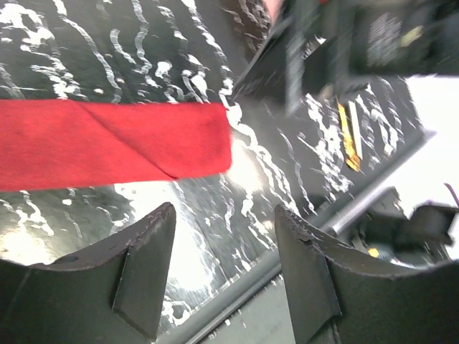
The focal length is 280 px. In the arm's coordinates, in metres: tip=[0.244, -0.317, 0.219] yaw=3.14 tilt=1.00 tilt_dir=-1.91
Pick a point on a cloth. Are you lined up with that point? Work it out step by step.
Cloth: at (59, 143)
Going straight down, the gripper lands at: (149, 197)
Offset right in the image ≈ -0.093 m
Offset up in the image ≈ 0.055 m
Image right, in the arm's axes = (cos(yaw), sin(yaw)) = (cos(3.14), sin(3.14)) = (-1.000, 0.002)
Image up, in the arm's axes = (-sin(yaw), cos(yaw)) = (-0.002, -1.000)
Move = offset right × image right + offset up × image up = -0.093 × (-1.000, 0.002) + 0.055 × (-0.002, -1.000) = (0.093, -0.055) m
New position = tip + move = (0.244, -0.317) + (0.093, -0.055) = (0.337, -0.372) m
Distance to move = √(0.093² + (-0.055)²) = 0.108 m
Lined up (within 0.02 m)? 0.108 ≥ 0.02, so no
